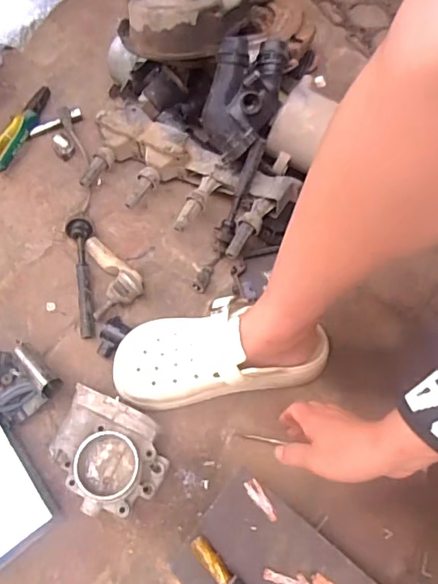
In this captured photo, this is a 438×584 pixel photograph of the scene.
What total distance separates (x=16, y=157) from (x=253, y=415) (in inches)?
20.34

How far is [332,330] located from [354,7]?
654mm

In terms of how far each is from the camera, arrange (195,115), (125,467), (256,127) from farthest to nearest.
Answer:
1. (195,115)
2. (256,127)
3. (125,467)

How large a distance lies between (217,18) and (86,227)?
330 mm

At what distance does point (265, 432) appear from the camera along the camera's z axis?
0.593m

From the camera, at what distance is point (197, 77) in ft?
2.570

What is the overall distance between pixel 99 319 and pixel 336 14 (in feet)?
2.360

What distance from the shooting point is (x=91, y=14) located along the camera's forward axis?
0.875 meters

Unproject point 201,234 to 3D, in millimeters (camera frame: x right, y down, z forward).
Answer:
(-27, -86, 712)

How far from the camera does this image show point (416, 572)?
553 mm

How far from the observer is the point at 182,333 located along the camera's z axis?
1.927 ft

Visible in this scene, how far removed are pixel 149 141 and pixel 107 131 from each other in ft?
0.221

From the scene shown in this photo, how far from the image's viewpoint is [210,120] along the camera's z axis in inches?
26.14

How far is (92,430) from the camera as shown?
1.829 feet

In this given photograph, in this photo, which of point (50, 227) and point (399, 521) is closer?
point (399, 521)

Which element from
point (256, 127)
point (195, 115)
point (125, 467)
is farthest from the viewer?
point (195, 115)

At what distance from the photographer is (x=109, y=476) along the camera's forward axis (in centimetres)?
54.1

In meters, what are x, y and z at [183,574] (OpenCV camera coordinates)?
(-0.036, 0.265, 0.487)

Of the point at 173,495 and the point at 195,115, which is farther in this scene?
the point at 195,115

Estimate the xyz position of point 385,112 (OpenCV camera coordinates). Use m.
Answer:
(0.092, -0.102, 0.281)

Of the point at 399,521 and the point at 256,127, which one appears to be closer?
the point at 399,521

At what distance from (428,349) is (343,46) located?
56.0cm

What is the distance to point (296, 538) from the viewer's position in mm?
506
